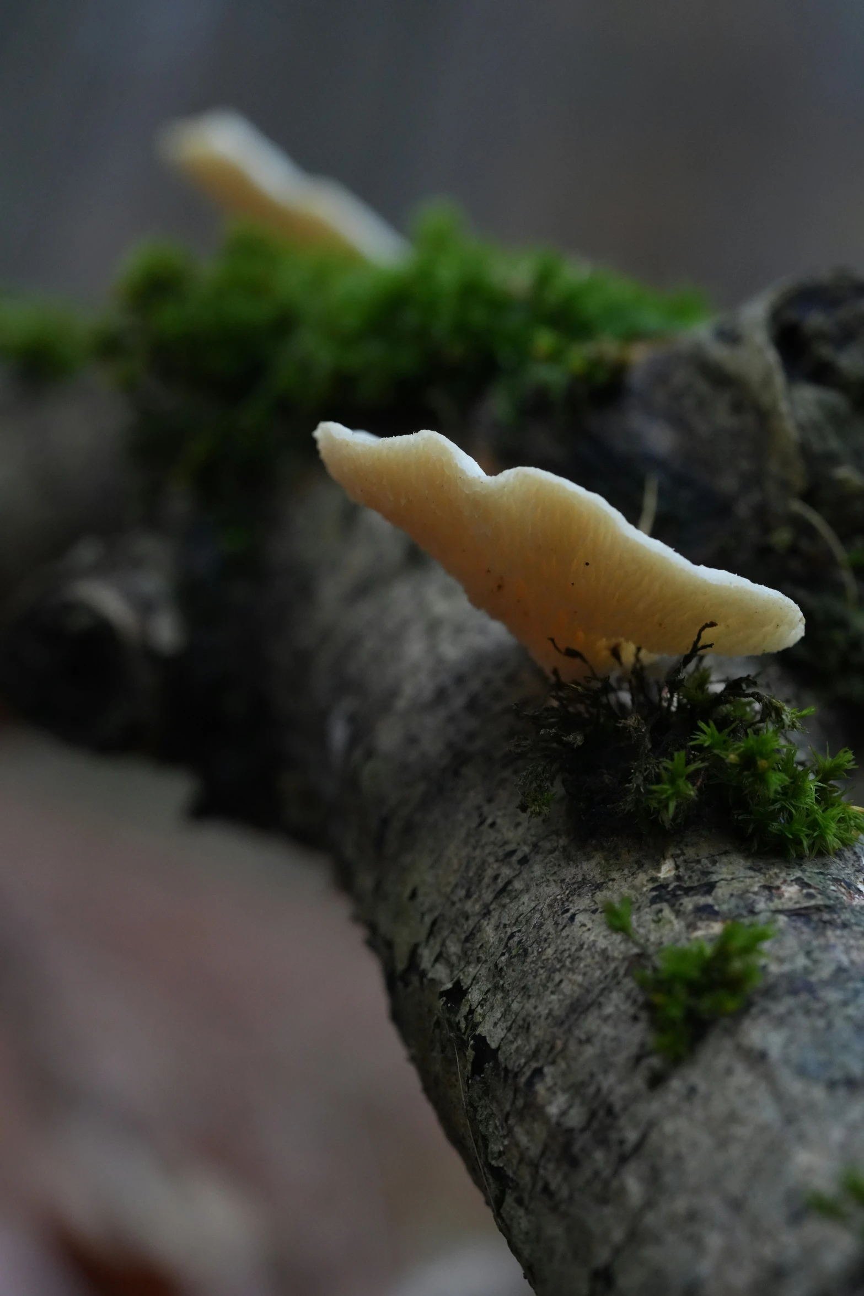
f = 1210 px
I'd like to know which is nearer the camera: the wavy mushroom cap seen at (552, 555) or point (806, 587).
the wavy mushroom cap seen at (552, 555)

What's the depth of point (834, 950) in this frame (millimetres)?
102 millimetres

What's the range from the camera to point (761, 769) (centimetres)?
11.2 centimetres

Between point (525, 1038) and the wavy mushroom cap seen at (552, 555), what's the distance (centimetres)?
4.4 centimetres

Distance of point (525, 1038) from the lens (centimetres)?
10.7 centimetres

